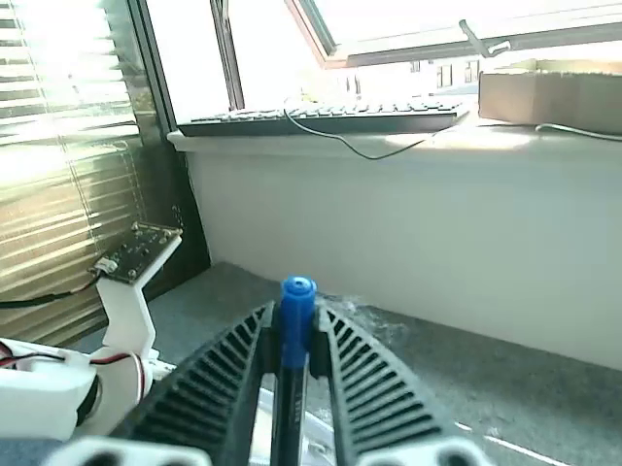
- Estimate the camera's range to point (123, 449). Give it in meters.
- 0.071 m.
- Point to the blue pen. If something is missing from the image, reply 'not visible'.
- (293, 335)
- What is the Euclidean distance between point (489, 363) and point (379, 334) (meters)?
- 0.145 m.
